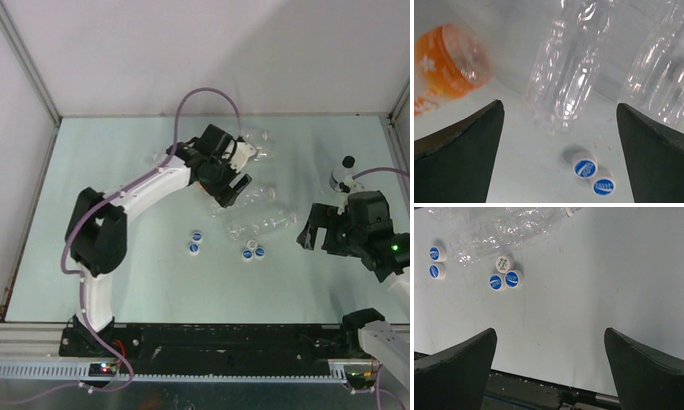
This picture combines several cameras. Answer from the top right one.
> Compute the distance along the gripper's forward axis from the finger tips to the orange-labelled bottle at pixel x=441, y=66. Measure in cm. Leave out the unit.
4.0
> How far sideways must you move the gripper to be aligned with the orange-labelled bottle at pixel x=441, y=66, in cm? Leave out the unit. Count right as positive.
-9.5
